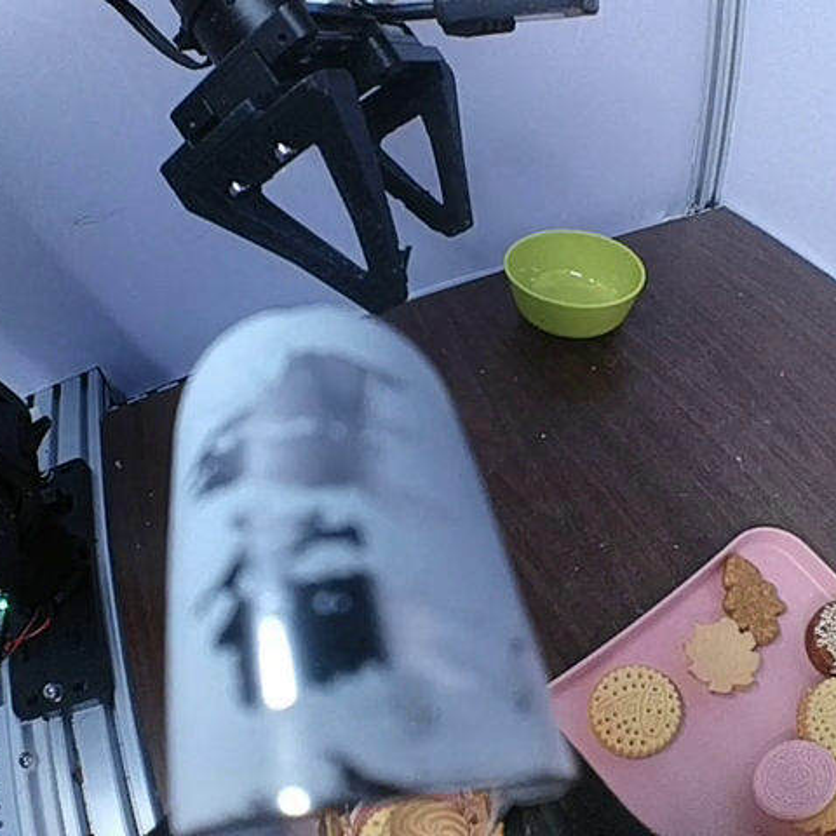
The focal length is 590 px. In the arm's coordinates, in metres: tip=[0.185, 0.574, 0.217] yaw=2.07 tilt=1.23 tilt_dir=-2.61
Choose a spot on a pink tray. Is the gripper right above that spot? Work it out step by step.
Pink tray: at (688, 791)
Going straight down, the gripper lands at: (442, 835)
Gap right in the picture ≈ 0.121 m
Gap up in the picture ≈ 0.002 m
Picture right, in the arm's axes = (cos(yaw), sin(yaw)) = (cos(2.07), sin(2.07)) = (-0.479, 0.878)
Picture up, in the arm's axes = (-sin(yaw), cos(yaw)) = (-0.878, -0.479)
Move = gap right × picture right + gap up × picture up = 0.121 × (-0.479, 0.878) + 0.002 × (-0.878, -0.479) = (-0.060, 0.105) m
New position = tip + move = (0.185, 0.574) + (-0.060, 0.105) = (0.125, 0.679) m
Distance to move = √((-0.060)² + 0.105²) = 0.121 m
Lined up (within 0.02 m)? 0.121 ≥ 0.02, so no
